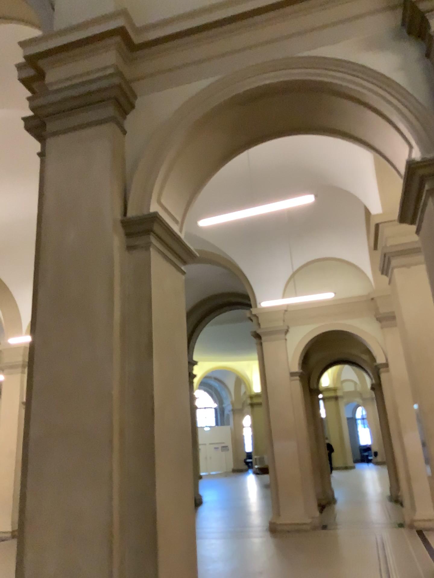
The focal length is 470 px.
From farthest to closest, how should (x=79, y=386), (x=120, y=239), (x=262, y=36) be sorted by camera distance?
(x=262, y=36)
(x=120, y=239)
(x=79, y=386)

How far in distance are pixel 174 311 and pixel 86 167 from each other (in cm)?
118

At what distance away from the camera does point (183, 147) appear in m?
3.49

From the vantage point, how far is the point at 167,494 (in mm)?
2834

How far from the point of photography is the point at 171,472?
2.93 metres

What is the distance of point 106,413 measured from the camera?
2740mm

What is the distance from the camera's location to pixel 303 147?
3.86 metres

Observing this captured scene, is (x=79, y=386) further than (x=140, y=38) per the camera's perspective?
No

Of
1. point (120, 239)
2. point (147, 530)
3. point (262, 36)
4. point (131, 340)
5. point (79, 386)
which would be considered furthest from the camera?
point (262, 36)

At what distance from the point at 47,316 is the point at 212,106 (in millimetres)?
1836

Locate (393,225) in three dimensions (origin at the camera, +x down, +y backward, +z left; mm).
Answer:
(-417, -3457, -1295)

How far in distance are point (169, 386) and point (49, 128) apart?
6.83 ft

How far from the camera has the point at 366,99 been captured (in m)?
3.05

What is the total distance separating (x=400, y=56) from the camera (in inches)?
120

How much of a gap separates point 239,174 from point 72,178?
145 cm

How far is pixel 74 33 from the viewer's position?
353 cm

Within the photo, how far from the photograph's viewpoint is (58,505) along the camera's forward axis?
2.63 metres

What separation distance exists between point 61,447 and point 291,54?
299 cm

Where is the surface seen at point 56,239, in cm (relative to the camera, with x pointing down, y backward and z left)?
(-29, -320, 108)

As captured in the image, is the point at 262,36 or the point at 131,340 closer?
the point at 131,340

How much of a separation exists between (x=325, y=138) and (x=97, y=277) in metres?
2.07

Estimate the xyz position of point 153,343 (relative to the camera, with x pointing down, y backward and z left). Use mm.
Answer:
(390, -3055, 402)

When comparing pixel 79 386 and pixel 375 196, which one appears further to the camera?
pixel 375 196
